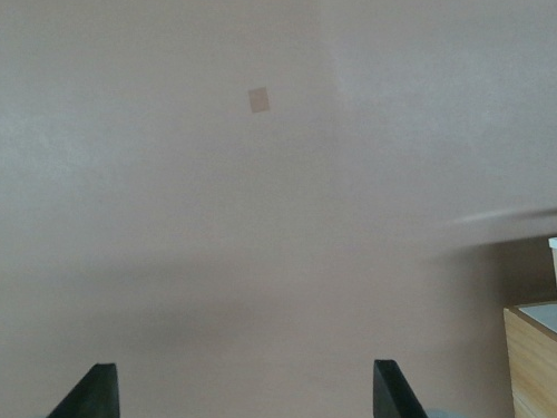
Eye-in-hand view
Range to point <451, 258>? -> 22.1 in.
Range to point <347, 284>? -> 22.5 in.
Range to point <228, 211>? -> 22.6 in.
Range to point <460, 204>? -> 21.8 in.
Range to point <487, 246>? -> 21.9 in.
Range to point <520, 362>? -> 20.9 in.
